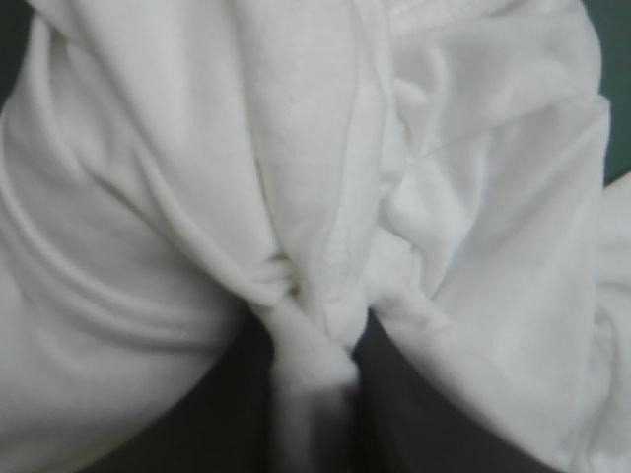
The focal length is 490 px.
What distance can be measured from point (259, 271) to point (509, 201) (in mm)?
78

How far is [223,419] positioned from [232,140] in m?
0.05

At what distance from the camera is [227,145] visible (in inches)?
3.65

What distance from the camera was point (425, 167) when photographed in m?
0.13

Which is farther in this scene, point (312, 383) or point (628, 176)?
point (628, 176)

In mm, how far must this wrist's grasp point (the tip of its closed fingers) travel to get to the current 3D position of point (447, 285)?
37

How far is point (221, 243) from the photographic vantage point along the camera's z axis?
0.09 meters

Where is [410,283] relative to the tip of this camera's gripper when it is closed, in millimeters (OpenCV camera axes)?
(23, -14, 3)

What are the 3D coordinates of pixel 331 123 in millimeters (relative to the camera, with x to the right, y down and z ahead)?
(4, -18, 97)

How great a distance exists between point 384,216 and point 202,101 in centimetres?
5.6

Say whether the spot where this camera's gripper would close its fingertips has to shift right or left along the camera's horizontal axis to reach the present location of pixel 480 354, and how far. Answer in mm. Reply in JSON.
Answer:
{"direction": "right", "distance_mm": 40}

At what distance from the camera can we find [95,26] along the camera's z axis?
0.289ft

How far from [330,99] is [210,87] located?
0.02m

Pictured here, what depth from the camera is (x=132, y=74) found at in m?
0.09

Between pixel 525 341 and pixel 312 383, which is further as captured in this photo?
pixel 525 341

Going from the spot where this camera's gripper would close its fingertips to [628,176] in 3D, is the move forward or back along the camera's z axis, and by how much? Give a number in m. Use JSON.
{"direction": "forward", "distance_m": 0.026}

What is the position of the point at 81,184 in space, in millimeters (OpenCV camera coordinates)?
(-43, -5, 93)

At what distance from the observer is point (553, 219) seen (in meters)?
0.14

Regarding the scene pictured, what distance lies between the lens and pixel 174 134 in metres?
0.09

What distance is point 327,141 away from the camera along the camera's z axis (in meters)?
0.10

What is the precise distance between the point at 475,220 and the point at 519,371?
1.58 inches

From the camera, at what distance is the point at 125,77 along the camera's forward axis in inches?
3.50

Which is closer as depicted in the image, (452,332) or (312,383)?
(312,383)

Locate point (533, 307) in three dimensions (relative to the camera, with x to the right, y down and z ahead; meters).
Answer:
(0.059, 0.025, 0.131)

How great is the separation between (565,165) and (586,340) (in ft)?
0.16
